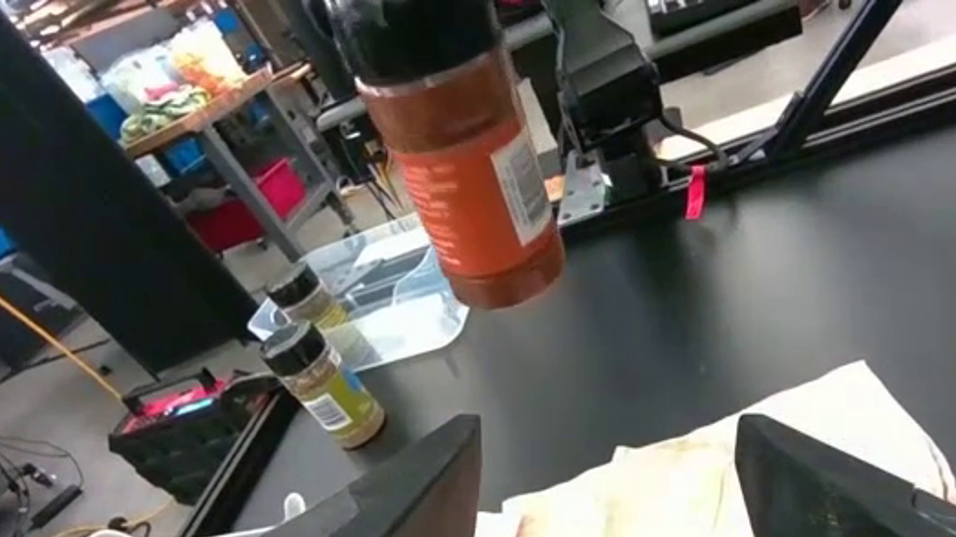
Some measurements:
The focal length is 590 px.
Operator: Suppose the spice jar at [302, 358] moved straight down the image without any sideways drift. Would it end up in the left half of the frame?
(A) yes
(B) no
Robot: A
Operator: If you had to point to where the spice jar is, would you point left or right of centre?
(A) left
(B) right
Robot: A
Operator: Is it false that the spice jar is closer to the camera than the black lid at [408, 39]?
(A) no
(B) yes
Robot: B
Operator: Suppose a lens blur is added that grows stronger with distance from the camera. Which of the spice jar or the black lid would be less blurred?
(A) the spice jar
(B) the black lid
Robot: B
